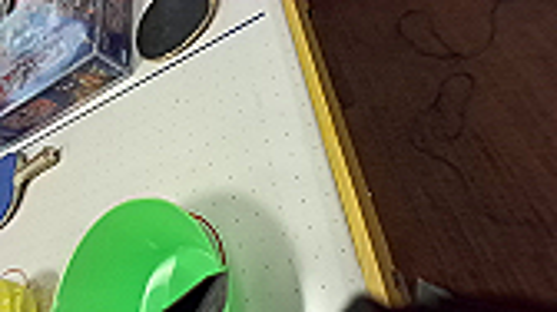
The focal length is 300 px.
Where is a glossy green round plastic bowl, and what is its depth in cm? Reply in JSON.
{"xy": [147, 253], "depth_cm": 31.6}
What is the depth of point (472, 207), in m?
0.856
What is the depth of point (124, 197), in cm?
39.6
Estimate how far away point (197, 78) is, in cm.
40.4
